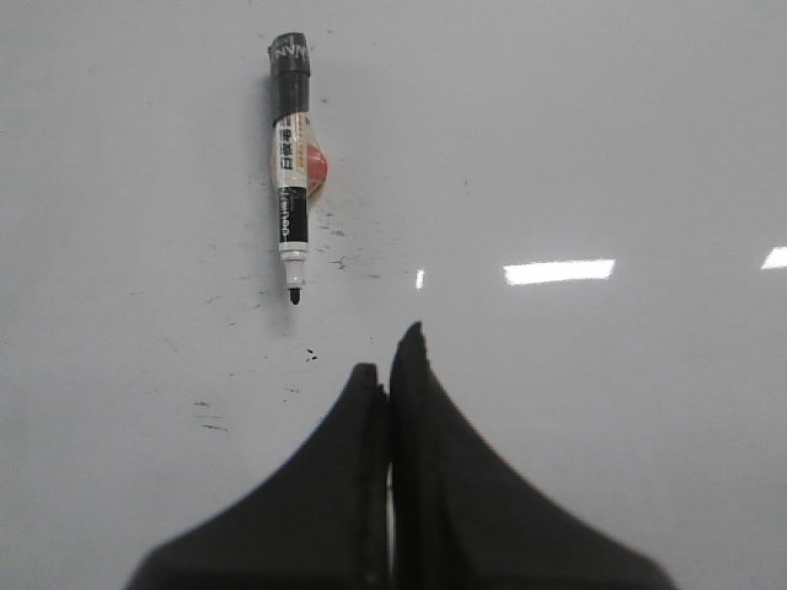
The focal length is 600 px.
What would the black-and-white marker measure tip to tip in inches?
5.4 inches
is the black-and-white marker over 1.2 inches wide
no
